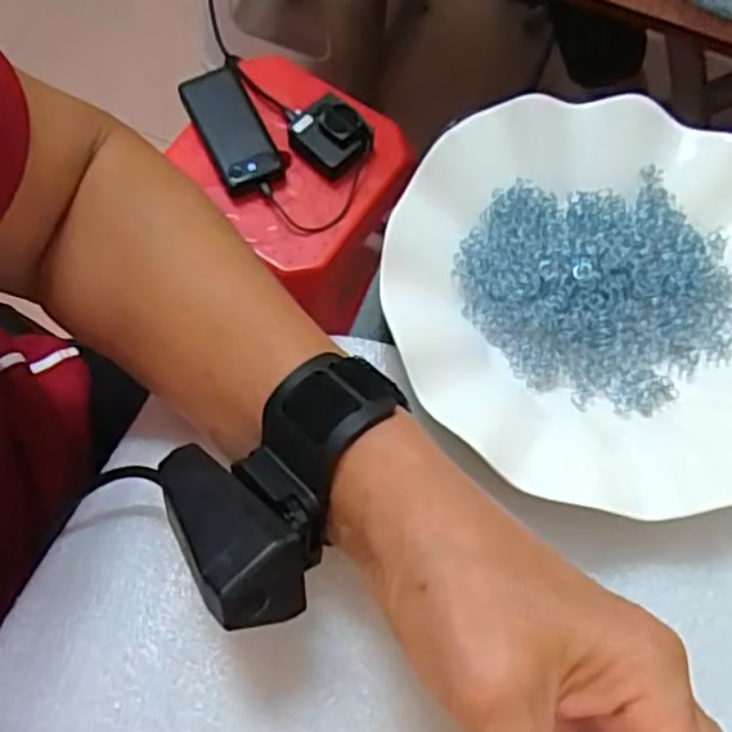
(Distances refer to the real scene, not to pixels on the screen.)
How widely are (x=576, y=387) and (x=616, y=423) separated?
21 millimetres

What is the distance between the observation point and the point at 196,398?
28.4cm

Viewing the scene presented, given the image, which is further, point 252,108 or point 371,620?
point 252,108

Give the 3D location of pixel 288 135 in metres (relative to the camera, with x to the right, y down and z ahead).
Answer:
(-0.093, -0.269, 0.898)

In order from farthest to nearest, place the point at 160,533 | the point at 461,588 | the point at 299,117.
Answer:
the point at 299,117, the point at 160,533, the point at 461,588

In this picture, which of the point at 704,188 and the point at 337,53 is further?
the point at 337,53

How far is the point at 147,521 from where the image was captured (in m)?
0.309

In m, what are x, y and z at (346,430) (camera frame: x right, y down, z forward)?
(-0.006, 0.021, 0.233)

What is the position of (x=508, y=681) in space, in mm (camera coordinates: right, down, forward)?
(36, 79, 182)

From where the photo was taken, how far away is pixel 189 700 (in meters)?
0.262

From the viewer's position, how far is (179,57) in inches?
56.79

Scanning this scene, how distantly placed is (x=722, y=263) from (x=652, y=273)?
35 mm

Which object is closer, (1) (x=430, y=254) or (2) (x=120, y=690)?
(2) (x=120, y=690)

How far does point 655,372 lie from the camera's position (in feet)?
1.017

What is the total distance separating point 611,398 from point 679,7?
19.89 inches

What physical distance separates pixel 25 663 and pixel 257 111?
74.4cm

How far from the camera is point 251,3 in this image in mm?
1387

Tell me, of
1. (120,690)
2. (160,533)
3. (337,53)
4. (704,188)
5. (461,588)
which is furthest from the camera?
(337,53)

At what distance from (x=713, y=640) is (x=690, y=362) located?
11.0cm

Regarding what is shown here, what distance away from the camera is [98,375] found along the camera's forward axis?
509 millimetres

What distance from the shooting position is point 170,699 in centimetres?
26.3

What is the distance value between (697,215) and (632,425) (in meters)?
0.102

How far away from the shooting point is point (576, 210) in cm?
32.8
